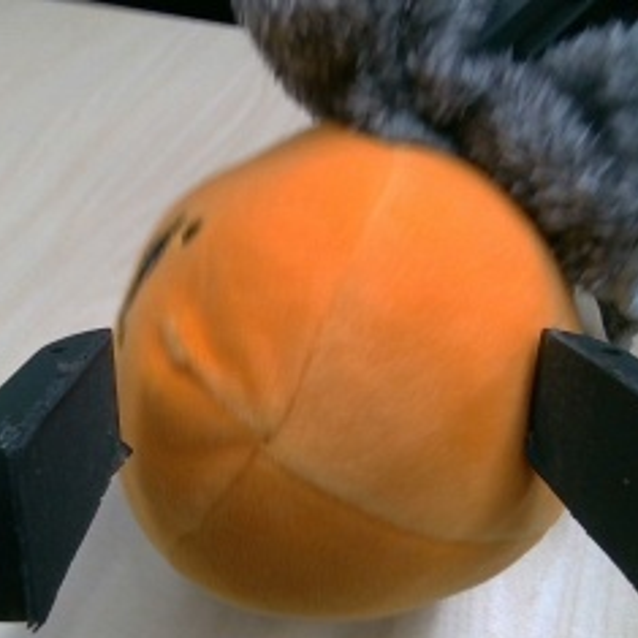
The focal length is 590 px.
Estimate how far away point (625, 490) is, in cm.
7.5
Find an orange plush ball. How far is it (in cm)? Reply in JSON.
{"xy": [348, 291], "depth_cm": 10.0}
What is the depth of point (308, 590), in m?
0.096
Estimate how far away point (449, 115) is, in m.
0.119
